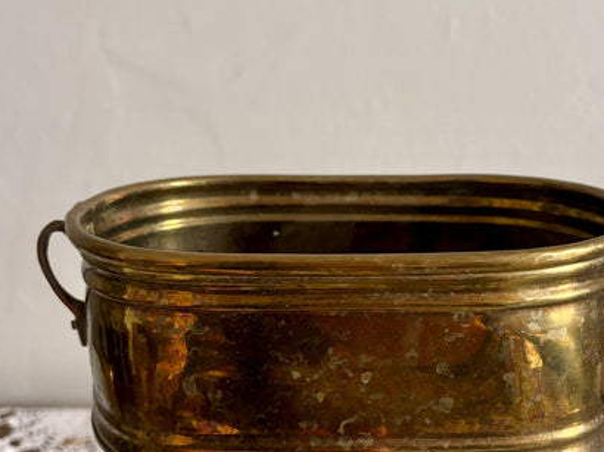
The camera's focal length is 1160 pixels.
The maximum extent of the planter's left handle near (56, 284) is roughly 48 mm.
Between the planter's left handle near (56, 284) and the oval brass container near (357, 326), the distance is 128 mm.
